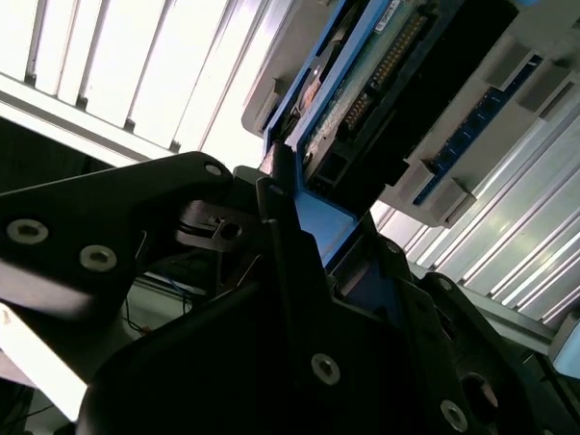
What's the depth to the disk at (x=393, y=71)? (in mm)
The depth is 112 millimeters.

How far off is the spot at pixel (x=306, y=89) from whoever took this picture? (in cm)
Approximately 20.1 centimeters.

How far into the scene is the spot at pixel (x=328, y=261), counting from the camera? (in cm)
13.9 centimeters or so.

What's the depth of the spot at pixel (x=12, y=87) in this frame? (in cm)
That's 29.3 centimeters.

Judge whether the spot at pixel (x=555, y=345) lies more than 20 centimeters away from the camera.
Yep

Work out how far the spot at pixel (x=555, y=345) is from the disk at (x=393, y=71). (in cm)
The distance is about 44.1 centimeters.

